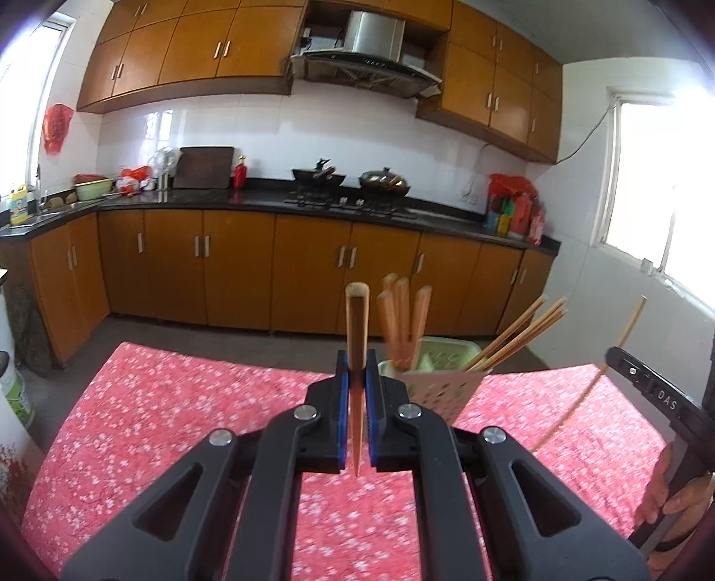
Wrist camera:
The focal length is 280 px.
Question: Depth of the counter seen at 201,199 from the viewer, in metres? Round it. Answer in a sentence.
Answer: The z-distance from the camera to the counter seen at 201,199 is 1.24 metres.

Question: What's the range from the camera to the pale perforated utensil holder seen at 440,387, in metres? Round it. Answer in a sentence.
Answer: From where the picture was taken, the pale perforated utensil holder seen at 440,387 is about 0.30 metres away.

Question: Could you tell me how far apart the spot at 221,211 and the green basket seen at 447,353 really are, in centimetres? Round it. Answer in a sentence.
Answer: The spot at 221,211 and the green basket seen at 447,353 are 125 centimetres apart.

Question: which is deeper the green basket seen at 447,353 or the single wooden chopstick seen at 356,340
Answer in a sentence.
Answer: Between the green basket seen at 447,353 and the single wooden chopstick seen at 356,340, the more distant from the lens is the green basket.

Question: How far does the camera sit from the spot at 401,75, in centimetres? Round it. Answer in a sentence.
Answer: The spot at 401,75 has a depth from the camera of 118 centimetres.

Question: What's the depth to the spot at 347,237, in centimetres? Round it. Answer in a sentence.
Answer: The spot at 347,237 appears at a camera distance of 138 centimetres.

